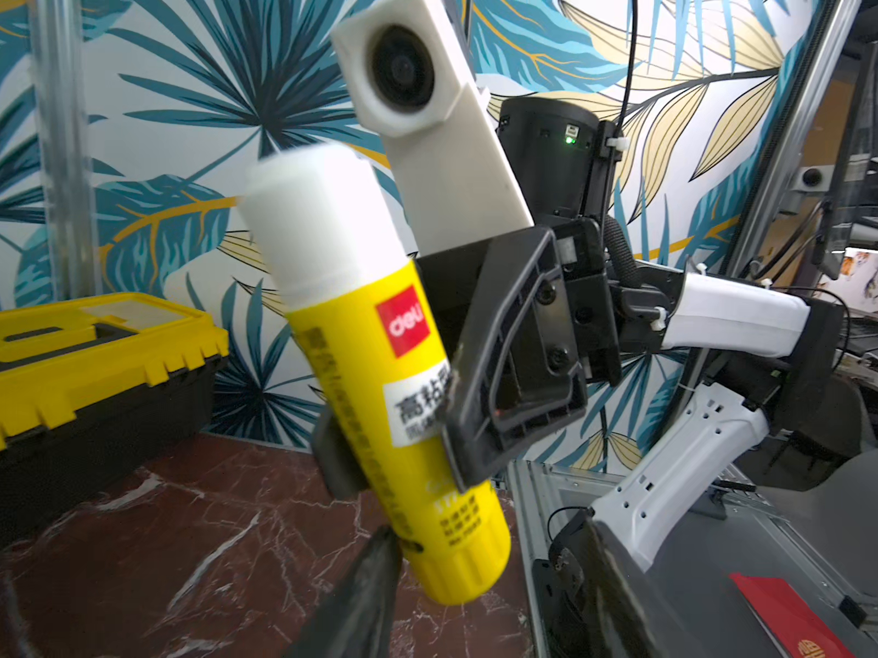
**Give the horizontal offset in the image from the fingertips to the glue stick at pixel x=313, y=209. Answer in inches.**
My estimate is 1.1 in to the left.

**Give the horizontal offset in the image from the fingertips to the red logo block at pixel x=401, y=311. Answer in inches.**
My estimate is 0.6 in to the left.

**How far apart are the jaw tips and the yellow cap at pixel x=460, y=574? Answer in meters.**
Around 0.018 m to the yellow cap at pixel x=460, y=574.

